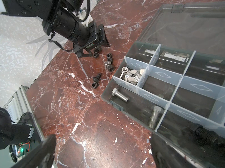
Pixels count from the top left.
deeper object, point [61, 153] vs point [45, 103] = point [45, 103]
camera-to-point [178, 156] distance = 7 cm
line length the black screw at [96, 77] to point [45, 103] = 26 cm
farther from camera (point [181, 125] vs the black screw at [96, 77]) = the black screw at [96, 77]
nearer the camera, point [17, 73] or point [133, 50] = point [133, 50]
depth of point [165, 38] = 33 cm
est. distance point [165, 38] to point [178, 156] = 34 cm
